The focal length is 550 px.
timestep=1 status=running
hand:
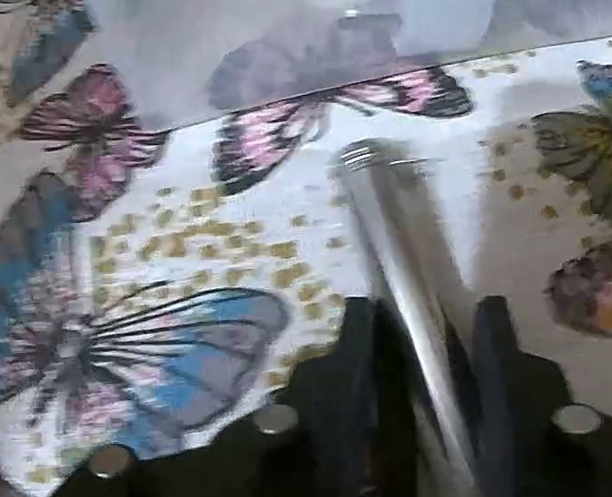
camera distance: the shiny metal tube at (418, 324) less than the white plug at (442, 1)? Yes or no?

Yes.

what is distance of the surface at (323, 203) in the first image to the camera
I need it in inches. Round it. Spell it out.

Six inches.

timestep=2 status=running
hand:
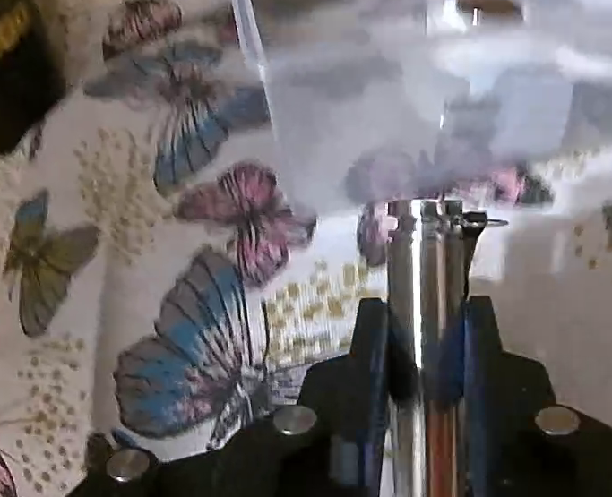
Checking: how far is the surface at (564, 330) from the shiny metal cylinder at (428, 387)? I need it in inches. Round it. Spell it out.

Three inches.

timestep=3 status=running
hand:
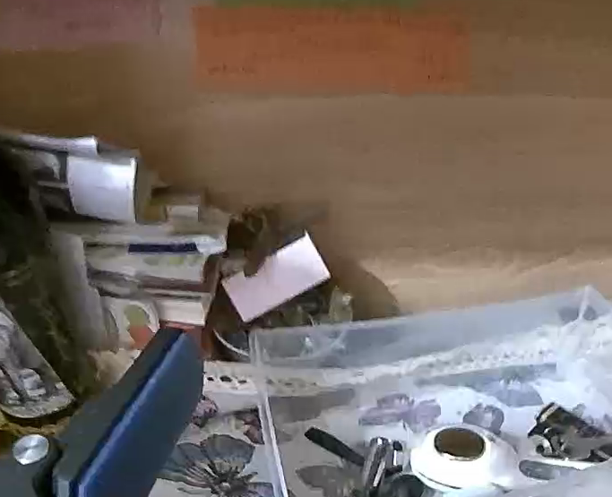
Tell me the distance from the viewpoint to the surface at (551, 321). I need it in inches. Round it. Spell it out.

Sixteen inches.

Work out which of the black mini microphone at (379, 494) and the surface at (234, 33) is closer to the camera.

The black mini microphone at (379, 494).

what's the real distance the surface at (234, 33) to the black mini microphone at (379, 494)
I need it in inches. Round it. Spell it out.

Thirteen inches.

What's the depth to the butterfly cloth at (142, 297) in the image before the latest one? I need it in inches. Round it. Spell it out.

Seven inches.

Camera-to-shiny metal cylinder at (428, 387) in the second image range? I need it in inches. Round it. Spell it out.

Four inches.

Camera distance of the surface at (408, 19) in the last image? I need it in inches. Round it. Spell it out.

Fifteen inches.

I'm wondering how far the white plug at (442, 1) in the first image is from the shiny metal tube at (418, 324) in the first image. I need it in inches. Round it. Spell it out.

Four inches.

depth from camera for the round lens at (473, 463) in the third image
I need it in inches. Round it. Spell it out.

Twelve inches.

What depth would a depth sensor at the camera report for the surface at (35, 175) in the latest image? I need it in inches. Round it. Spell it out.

Eleven inches.

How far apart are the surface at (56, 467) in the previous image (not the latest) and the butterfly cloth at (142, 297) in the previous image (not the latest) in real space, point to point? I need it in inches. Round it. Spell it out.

Three inches.

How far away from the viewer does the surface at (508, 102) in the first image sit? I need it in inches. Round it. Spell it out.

Six inches.

